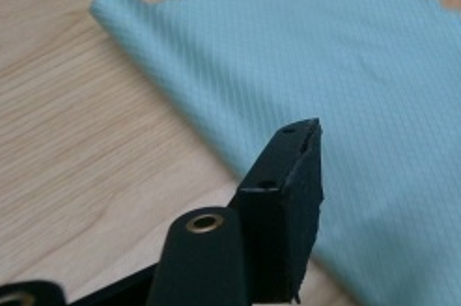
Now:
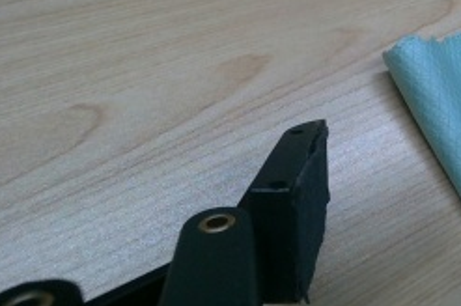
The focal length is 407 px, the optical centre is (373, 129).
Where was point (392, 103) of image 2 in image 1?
[112, 57]
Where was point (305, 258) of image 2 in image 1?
on the gripper
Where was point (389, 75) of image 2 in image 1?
[111, 37]
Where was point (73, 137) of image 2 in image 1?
out of view
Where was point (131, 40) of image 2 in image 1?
out of view
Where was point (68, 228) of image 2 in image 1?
out of view
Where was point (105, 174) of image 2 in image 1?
out of view
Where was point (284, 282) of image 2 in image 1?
on the gripper
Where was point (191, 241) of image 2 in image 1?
on the gripper
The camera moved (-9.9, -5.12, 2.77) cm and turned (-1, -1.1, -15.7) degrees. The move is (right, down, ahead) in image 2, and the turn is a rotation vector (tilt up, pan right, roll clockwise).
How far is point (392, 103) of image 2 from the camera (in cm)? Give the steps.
In image 1: (112, 57)
Lens distortion: small
Without the rotation = (112, 57) rotated by (1, 1.1, 15.7) degrees = (151, -16)
Shift in x = 151 - 392 = -241 px
Pixels from centre = 151 - 373 = -222 px
Depth = (focal length × move right - pixels from centre × move ahead) / shift = (407 × (-9.9) - (-222) × 2.77) / (-241) = (-4029.3 - (-614.94)) / (-241) = -3414.36 / (-241) = 14.2 cm
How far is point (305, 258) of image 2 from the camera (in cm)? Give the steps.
In image 1: it moves with the camera, so can't triangulate
Depth ≈ 7.5 cm
